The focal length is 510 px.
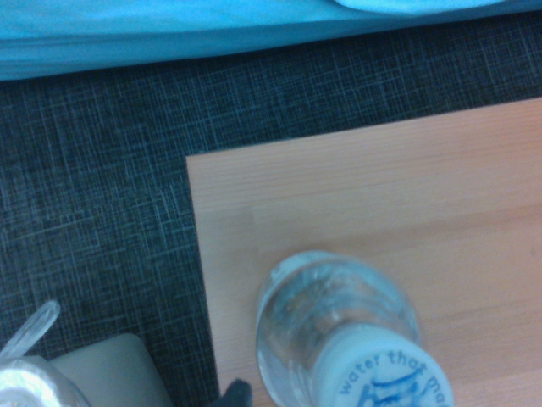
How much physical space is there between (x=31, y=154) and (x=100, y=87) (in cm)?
15.1

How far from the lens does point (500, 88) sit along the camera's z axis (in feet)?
2.782

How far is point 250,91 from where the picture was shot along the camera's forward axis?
0.838 m

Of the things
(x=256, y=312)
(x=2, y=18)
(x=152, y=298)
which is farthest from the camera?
(x=152, y=298)

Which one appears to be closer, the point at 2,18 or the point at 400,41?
the point at 2,18

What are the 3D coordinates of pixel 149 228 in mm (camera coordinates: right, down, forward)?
(-194, 48, 814)

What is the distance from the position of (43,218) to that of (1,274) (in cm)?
10.6

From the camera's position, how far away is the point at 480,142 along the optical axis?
34.7cm

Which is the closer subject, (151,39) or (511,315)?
(511,315)

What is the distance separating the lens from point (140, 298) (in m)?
0.804

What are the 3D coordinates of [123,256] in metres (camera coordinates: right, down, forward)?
(-0.234, 0.092, 0.809)

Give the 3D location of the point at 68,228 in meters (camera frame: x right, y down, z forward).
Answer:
(-0.320, 0.048, 0.812)

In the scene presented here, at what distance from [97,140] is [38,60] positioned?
170 millimetres

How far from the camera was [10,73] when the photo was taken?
0.735 metres

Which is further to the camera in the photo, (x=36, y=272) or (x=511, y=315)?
(x=36, y=272)

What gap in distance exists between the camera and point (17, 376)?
40.3cm

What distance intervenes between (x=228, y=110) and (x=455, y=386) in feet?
1.962

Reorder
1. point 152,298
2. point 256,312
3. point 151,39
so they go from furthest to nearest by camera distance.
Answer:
point 152,298
point 151,39
point 256,312

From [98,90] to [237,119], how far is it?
0.748 feet

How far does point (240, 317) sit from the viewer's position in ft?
1.089

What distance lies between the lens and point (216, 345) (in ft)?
1.081

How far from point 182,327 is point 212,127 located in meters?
0.320

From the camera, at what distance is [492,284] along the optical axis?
33.8cm
